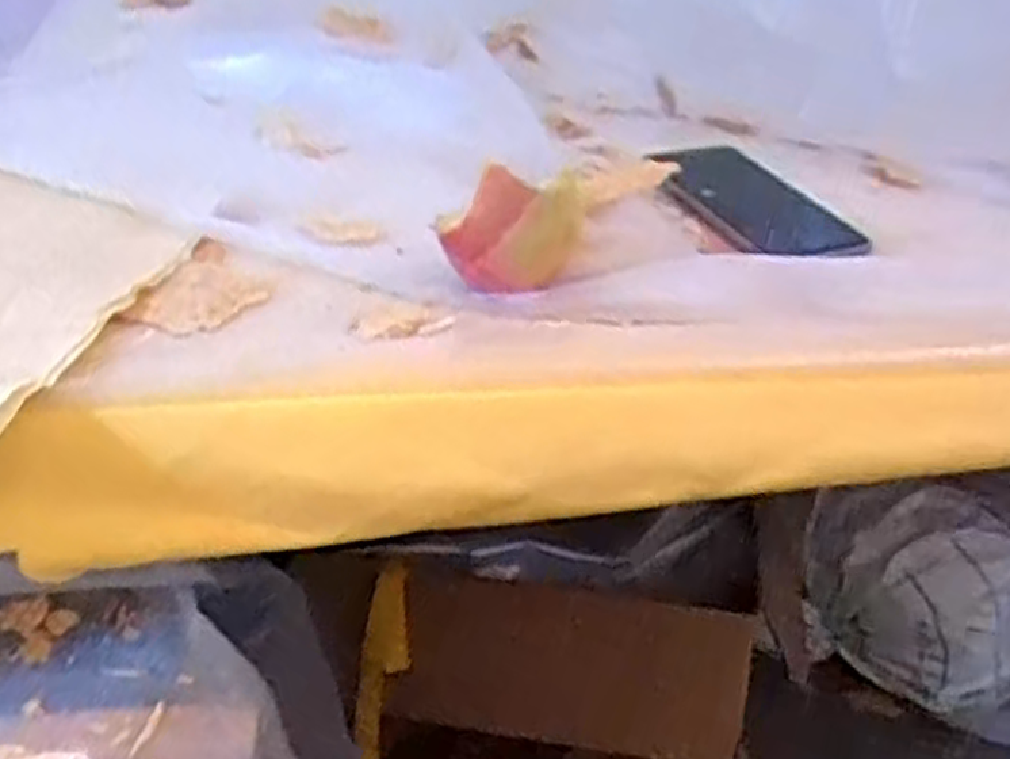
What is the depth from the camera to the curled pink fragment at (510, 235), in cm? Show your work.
Opposite edges: (439, 230), (581, 229)
Physical size across the line of sight ~ 7.3 cm
Size in pixels = sqrt((581 - 439)**2 + (230 - 229)**2) = 142 px
Focal length ~ 1010 px
Distance from the camera = focal length * physical size / size in pixels = 1010 * 7.3 / 142 = 51.9 cm
